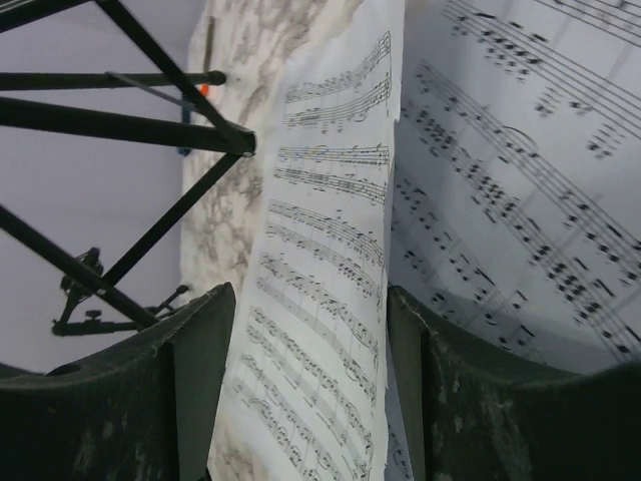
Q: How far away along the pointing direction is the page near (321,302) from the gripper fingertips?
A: 0.043 m or so.
